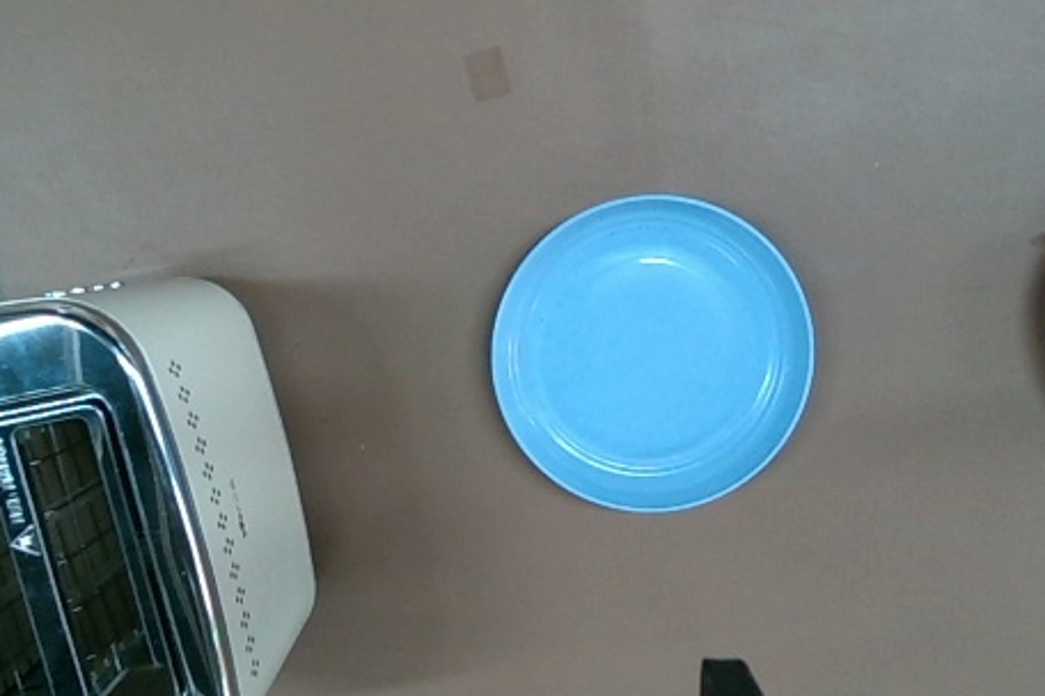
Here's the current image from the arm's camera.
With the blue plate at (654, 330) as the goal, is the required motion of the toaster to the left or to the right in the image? right
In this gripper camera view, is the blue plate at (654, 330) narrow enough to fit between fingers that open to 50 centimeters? yes
